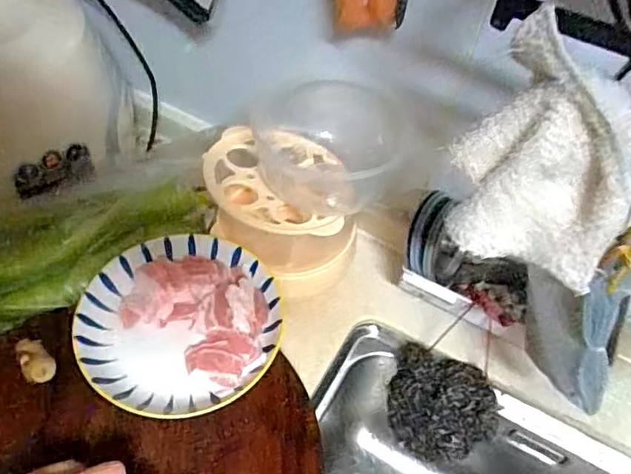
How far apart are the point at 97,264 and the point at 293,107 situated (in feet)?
0.798

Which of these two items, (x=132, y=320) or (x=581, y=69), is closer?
(x=581, y=69)

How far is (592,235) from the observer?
296 mm

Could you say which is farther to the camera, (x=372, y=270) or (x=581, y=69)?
(x=372, y=270)

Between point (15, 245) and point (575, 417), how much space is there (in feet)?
1.762

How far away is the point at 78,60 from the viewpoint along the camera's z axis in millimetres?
542

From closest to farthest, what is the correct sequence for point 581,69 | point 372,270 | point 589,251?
point 581,69 → point 589,251 → point 372,270

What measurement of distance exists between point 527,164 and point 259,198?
276 millimetres

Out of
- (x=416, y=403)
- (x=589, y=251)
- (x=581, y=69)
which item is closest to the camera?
(x=581, y=69)

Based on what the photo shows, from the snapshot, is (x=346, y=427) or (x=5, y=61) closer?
(x=5, y=61)

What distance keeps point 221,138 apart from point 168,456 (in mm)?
291

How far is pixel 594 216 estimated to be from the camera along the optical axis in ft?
0.951

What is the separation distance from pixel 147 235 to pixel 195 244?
1.90 inches

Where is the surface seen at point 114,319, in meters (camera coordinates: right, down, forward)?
(-0.180, 0.074, 0.514)

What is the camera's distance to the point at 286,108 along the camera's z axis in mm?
584

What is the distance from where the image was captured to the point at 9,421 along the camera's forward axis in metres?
0.467

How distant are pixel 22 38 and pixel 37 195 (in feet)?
0.456

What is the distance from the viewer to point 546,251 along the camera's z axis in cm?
32.1

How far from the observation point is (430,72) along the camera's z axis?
50.3 cm

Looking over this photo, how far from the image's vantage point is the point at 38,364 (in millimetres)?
486

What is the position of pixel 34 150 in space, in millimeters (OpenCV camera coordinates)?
(-258, -79, 528)

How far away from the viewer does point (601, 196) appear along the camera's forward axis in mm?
282

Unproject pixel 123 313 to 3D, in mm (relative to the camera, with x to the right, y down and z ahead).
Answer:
(-173, 69, 517)
